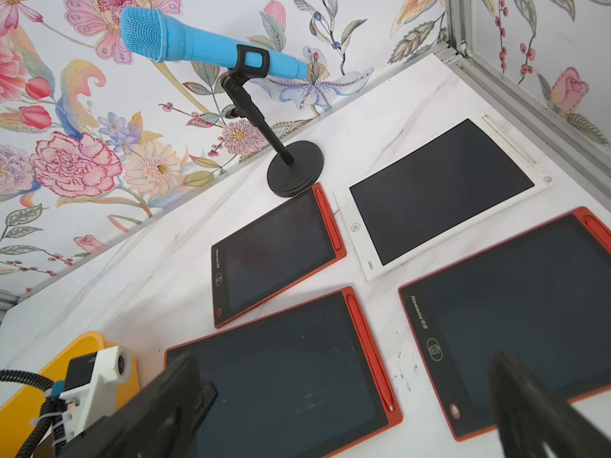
From the end effector fingertips to the white-framed tablet near (466,173) it is 14 inches.
The side of the gripper that the writing tablet near (268,256) is on is the left.
The axial distance from the jaws to the writing tablet near (268,256) is 12 inches.
